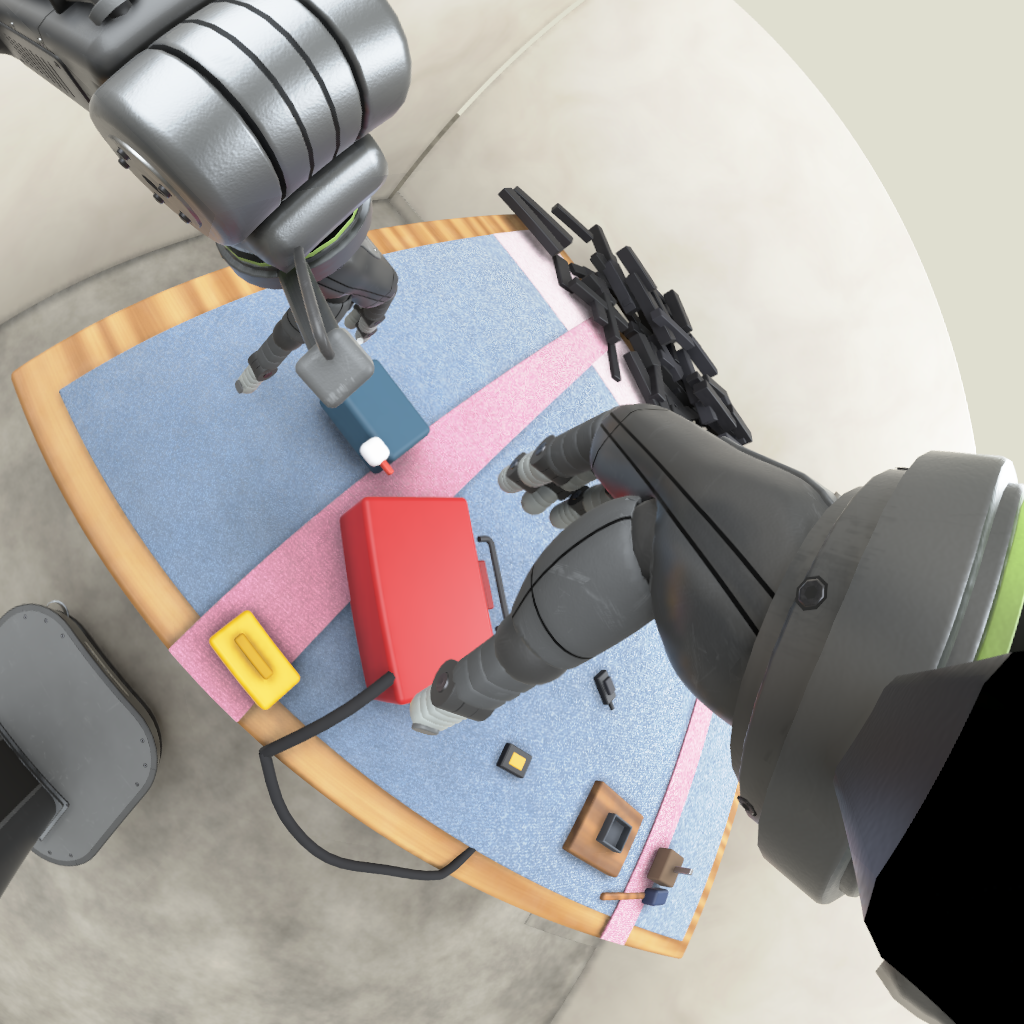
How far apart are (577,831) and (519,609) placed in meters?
0.687

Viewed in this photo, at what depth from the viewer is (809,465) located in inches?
63.04

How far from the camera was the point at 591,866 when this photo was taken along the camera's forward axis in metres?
0.574

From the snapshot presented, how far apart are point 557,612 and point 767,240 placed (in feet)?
5.764

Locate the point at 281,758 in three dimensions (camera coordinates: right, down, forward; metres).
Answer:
(-0.243, 0.260, 0.368)

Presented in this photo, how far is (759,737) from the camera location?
39 millimetres

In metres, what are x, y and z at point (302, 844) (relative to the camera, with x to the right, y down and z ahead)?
(-0.223, 0.355, 0.337)

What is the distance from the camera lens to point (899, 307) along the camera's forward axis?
1.042m

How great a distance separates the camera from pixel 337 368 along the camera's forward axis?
0.359ft

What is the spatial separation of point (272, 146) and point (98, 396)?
477 millimetres

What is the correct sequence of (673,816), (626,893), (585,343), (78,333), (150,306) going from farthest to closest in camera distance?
(585,343) > (673,816) > (626,893) > (150,306) > (78,333)

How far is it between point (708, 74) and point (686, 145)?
323mm

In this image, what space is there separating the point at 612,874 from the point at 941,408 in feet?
6.385

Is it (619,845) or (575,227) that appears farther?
(575,227)

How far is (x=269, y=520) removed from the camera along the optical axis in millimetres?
436

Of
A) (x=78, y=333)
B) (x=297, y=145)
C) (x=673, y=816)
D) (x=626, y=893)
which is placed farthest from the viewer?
(x=673, y=816)

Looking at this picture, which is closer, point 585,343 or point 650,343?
point 585,343

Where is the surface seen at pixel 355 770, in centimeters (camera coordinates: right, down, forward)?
(-17.7, 29.2, 41.5)

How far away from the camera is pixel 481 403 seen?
0.708 meters

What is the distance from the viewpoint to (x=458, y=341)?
72.4cm

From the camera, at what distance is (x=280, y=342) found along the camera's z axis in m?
0.197

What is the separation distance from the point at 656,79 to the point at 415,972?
3.178m

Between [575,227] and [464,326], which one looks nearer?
[464,326]
